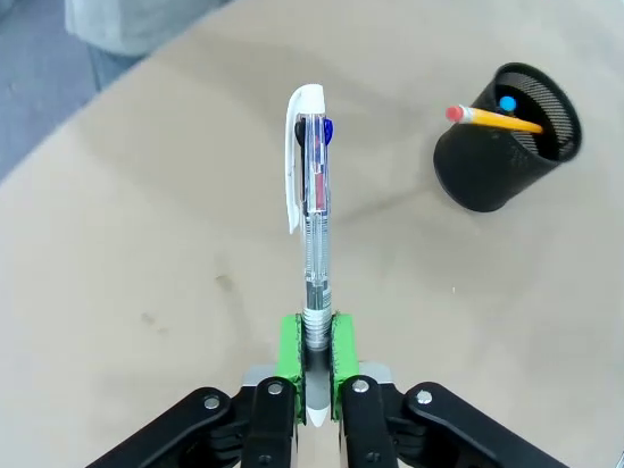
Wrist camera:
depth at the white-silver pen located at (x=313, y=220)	123 mm
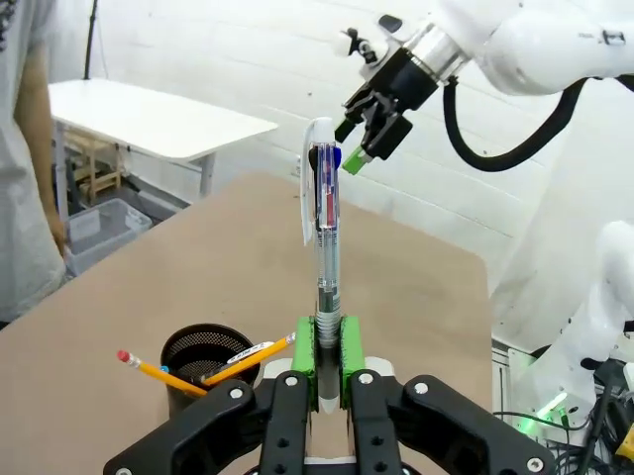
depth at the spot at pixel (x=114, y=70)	1957 mm
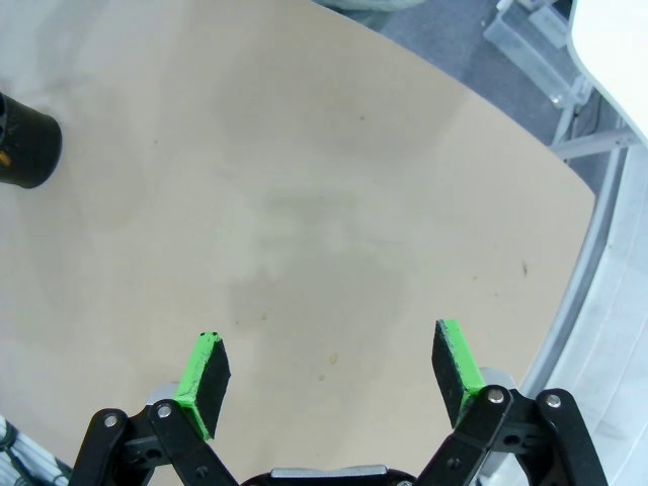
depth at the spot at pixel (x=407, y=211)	345 mm
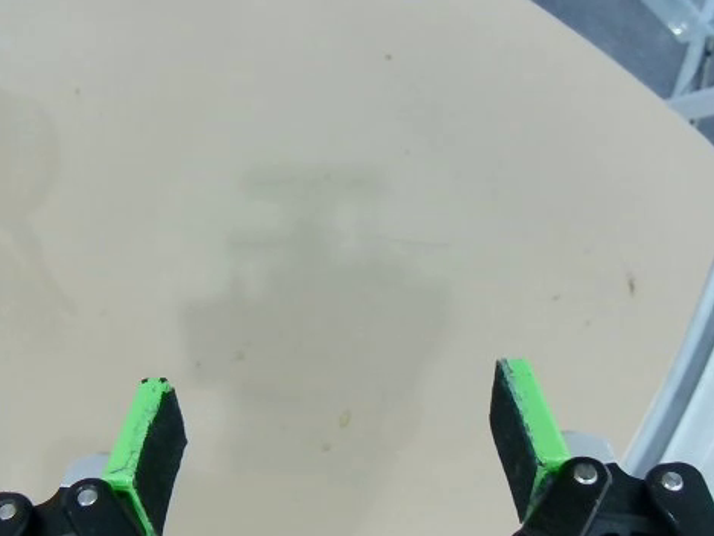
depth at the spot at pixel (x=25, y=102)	294 mm
